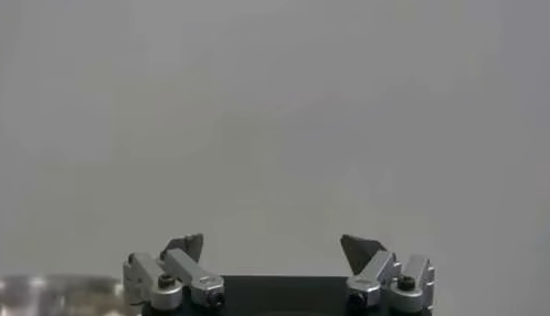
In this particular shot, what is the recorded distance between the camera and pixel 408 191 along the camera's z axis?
0.52 meters

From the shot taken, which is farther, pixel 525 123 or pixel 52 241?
pixel 52 241

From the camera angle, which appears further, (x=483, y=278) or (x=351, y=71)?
(x=351, y=71)

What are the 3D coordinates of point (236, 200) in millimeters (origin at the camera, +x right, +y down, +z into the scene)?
(-62, 68, 577)

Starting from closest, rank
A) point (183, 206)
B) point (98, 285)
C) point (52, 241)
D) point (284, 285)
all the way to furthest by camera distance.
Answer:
point (284, 285) → point (98, 285) → point (183, 206) → point (52, 241)

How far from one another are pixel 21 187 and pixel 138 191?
284 mm

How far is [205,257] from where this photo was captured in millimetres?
576

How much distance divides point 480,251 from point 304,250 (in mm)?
235

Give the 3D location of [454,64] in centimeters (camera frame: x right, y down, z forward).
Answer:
(25.4, -13.2, 52.3)

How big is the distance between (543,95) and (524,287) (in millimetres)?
249

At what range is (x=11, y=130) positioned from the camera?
736mm

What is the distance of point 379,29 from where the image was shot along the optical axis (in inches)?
21.83

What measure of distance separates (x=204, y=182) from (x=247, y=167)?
0.259 feet

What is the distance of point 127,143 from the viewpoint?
651mm

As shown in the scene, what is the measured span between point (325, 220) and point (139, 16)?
0.52 meters

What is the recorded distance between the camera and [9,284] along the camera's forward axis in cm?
41.0

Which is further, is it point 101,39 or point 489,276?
point 101,39

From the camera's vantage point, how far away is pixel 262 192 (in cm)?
56.7

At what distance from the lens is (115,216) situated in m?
0.63

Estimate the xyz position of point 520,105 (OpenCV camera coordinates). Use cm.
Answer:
(32.6, -7.0, 49.4)

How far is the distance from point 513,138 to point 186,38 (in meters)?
0.54

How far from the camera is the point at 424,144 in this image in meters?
0.52

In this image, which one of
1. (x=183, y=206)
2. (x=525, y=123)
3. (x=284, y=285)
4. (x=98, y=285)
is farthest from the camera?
(x=183, y=206)
